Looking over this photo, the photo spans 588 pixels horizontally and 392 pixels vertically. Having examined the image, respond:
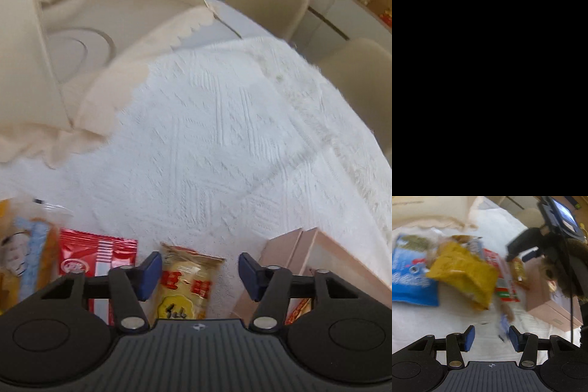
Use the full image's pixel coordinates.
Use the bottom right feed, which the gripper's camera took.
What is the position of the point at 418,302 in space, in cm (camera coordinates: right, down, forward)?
(-9.7, 1.1, 14.4)

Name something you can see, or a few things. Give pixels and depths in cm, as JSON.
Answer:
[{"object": "pink box", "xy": [548, 308], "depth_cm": 24.8}, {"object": "gold packet", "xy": [518, 269], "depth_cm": 29.1}, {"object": "yellow bag", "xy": [465, 274], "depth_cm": 15.1}, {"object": "small blurred packet", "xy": [505, 323], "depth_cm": 22.2}, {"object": "blue bag", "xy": [407, 277], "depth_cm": 14.4}]

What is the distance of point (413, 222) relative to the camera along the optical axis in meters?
0.20

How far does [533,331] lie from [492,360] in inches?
4.89

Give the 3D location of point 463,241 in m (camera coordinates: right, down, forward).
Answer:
(-0.050, -0.099, 0.212)

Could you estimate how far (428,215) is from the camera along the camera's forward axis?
0.22m

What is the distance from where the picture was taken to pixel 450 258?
15.3 cm

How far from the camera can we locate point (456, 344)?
0.259 feet

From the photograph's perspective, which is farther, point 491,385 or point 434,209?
point 434,209

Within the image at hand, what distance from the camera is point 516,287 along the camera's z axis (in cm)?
28.1

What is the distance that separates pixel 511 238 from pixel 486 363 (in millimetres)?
419

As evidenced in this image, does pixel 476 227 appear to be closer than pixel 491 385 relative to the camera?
No

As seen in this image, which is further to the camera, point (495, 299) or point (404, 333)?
point (495, 299)

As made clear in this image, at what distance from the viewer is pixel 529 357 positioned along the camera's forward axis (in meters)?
0.06

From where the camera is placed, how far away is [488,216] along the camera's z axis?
0.40m

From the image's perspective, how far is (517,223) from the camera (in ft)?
1.72

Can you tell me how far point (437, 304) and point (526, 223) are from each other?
1012 mm
